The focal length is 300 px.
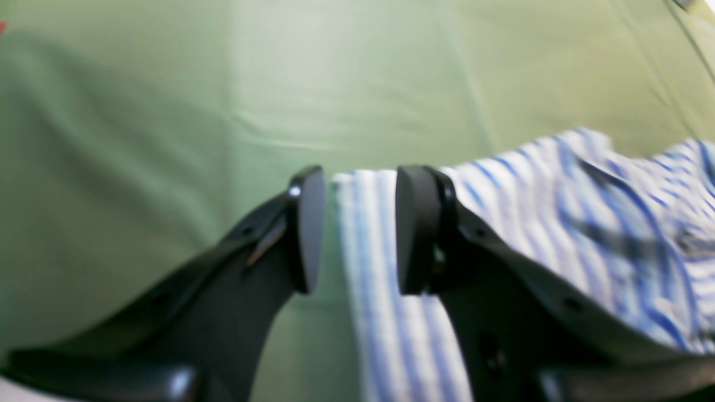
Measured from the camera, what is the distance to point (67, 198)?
22.5 cm

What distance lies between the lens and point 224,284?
6.8 cm

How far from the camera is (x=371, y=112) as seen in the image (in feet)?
0.929

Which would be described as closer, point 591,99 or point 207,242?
point 207,242

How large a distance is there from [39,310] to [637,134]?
1.730 feet

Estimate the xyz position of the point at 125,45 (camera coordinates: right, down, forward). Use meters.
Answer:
(-0.228, -0.152, 0.286)

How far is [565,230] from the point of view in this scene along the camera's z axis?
0.760 feet

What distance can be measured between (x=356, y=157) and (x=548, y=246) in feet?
0.543

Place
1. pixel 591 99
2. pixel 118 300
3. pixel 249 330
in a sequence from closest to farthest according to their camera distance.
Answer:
pixel 249 330 → pixel 118 300 → pixel 591 99

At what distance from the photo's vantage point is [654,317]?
0.680ft

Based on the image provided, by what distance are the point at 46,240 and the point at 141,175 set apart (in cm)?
7.5

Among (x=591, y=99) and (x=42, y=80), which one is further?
(x=591, y=99)

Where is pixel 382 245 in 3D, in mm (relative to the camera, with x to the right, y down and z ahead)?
(14, 30, 221)

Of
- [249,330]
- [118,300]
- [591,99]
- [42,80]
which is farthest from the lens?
[591,99]

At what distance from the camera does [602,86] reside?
333 mm

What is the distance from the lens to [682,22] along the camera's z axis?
402 mm

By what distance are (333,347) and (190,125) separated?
0.708 feet

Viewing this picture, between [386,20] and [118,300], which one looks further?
[386,20]

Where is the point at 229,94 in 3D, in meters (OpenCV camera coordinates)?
(-0.122, -0.100, 0.276)

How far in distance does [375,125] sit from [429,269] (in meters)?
0.204

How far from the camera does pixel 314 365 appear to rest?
7.89 inches

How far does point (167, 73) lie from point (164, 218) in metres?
0.145

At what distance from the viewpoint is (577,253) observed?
0.224m
